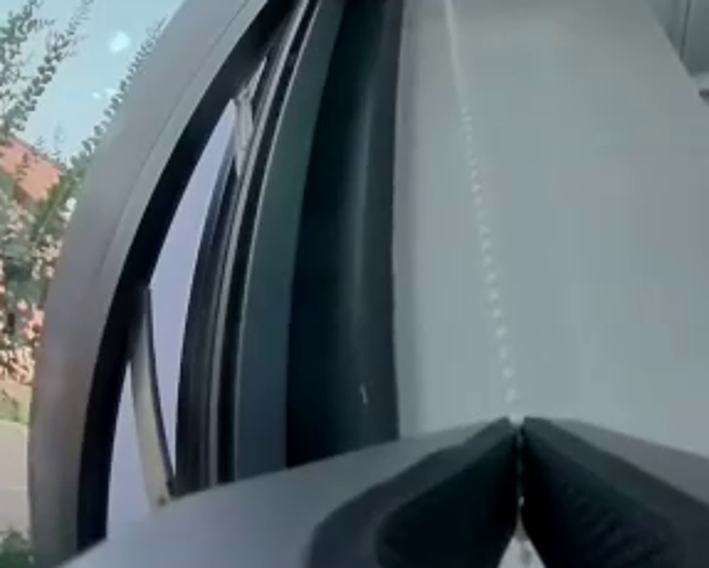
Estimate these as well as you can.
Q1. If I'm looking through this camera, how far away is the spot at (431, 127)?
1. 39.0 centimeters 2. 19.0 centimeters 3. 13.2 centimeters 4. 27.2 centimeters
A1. 4

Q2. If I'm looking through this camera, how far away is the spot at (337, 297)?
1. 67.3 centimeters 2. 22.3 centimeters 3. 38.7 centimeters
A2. 2

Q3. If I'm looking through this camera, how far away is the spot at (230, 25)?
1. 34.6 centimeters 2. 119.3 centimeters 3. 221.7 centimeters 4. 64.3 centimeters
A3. 1

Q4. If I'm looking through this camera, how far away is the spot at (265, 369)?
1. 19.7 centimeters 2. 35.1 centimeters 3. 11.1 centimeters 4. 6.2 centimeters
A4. 1

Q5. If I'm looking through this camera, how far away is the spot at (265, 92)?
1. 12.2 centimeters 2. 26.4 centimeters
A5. 2

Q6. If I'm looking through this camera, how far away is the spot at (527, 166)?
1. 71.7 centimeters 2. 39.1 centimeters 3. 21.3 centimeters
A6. 3

